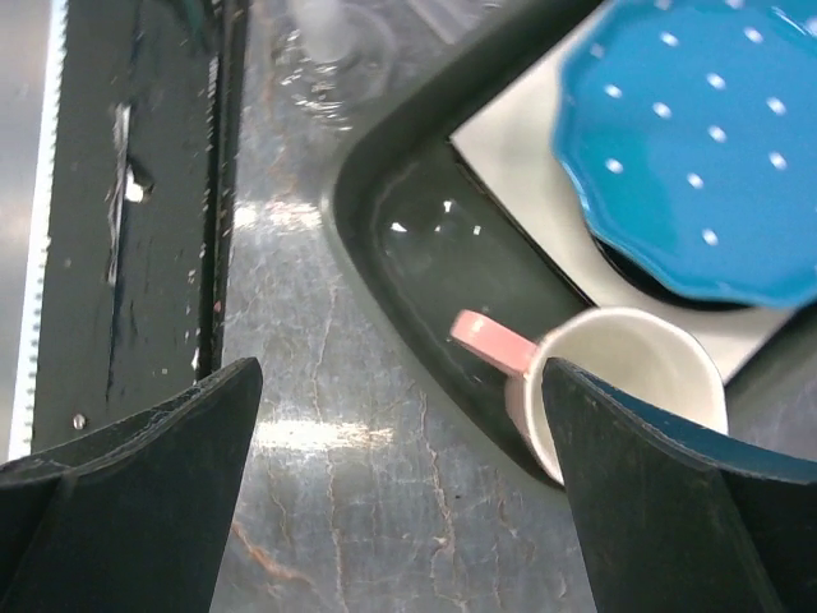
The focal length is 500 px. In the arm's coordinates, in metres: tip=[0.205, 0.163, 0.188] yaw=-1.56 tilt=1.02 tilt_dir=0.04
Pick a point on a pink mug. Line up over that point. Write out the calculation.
Pink mug: at (633, 350)
Spot straight below the gripper: (413, 380)
Error right in the image ≈ 0.103 m
Error up in the image ≈ 0.012 m
Image right, in the arm's axes = (cos(yaw), sin(yaw)) = (cos(-1.56), sin(-1.56)) = (0.011, -1.000)
Image up, in the arm's axes = (-sin(yaw), cos(yaw)) = (1.000, 0.011)
Move = error right × image right + error up × image up = 0.103 × (0.011, -1.000) + 0.012 × (1.000, 0.011) = (0.013, -0.103) m
New position = tip + move = (0.205, 0.163) + (0.013, -0.103) = (0.218, 0.060) m
Length of the move = √(0.013² + (-0.103)²) = 0.104 m
Already lined up (within 0.02 m)? 0.104 ≥ 0.02, so no
